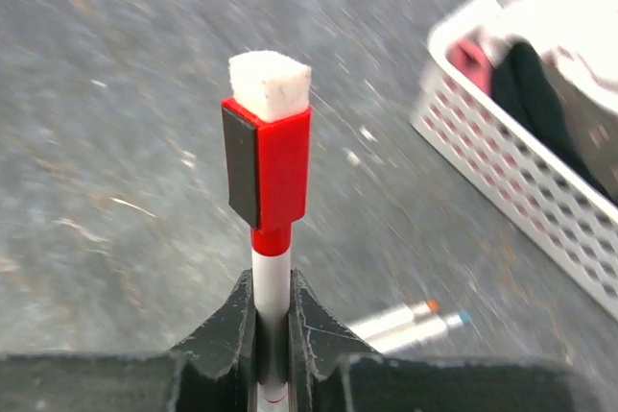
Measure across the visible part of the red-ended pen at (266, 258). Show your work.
Actual size ~ 6.7 cm
Edge pixels: (266, 51), (266, 399)
Size in the image = 399 - 51 = 348 px
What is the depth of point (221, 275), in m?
0.296
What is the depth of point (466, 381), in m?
0.033
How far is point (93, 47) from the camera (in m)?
0.357
